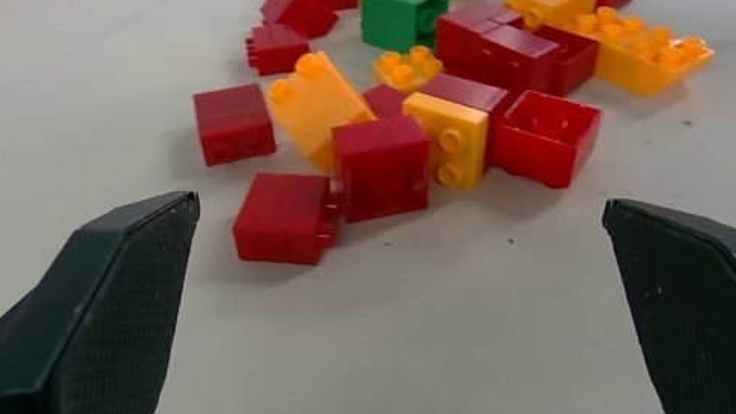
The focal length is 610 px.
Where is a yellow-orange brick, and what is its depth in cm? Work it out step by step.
Pixel: (310, 101)
Edges: (290, 135), (349, 85)
Apparent size = √((349 − 290)² + (135 − 85)²) = 77 px
Real size ≈ 3.0 cm
Depth = focal length × real size ÷ apparent size = 610 × 3.0 ÷ 77 = 23.8 cm
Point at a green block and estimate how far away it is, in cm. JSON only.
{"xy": [402, 8], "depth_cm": 31.1}
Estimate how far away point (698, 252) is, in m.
0.076
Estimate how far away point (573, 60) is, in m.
0.264
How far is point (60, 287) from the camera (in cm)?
6.6
